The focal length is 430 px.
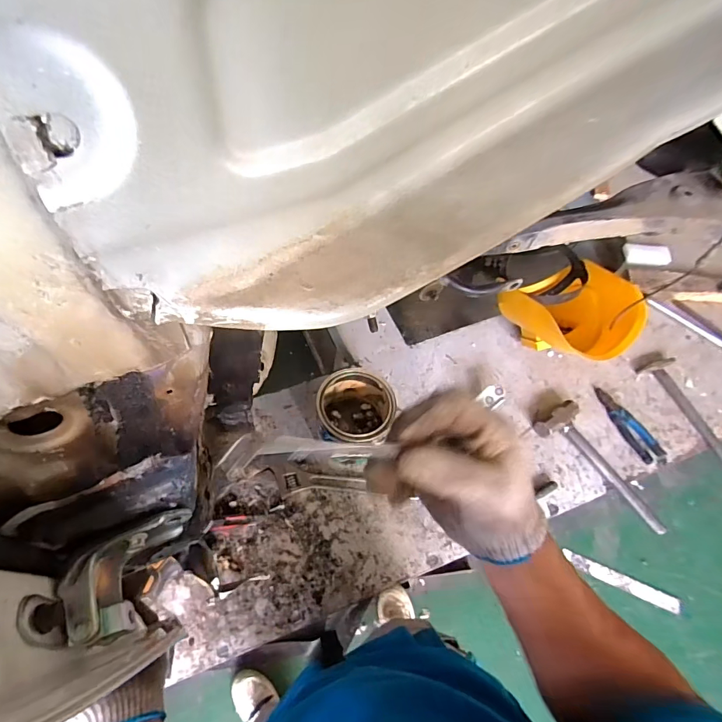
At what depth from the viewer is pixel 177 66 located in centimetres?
8.4

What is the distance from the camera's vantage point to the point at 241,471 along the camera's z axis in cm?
52.3

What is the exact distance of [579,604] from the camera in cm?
32.3

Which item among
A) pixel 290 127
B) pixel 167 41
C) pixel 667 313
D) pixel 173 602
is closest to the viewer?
pixel 167 41

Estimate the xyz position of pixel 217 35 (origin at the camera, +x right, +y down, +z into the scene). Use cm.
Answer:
(-2.8, -6.1, 8.5)

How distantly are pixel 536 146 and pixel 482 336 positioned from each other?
1.08 m

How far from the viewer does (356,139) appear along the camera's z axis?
0.12m

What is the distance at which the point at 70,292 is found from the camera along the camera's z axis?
0.372ft

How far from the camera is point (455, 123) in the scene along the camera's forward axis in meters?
0.13

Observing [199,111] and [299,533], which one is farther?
[299,533]

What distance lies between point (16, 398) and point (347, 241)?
0.12 metres

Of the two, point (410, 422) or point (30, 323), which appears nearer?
point (30, 323)

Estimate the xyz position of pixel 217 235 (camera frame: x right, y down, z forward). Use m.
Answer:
(-0.041, -0.034, 0.120)

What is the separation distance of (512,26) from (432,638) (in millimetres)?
576

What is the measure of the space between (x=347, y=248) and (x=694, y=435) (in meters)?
1.25

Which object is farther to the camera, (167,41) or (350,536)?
(350,536)

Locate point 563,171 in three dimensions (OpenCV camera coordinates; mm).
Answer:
(57, -53, 137)

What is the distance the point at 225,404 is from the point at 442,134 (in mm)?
310

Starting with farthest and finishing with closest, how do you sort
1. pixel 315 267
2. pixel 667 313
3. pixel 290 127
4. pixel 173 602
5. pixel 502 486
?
pixel 667 313 > pixel 173 602 > pixel 502 486 > pixel 315 267 > pixel 290 127

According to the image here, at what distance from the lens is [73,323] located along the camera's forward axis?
12.4cm

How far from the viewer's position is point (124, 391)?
169 millimetres

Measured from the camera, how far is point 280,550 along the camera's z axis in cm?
82.8

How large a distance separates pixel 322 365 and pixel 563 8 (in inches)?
59.96
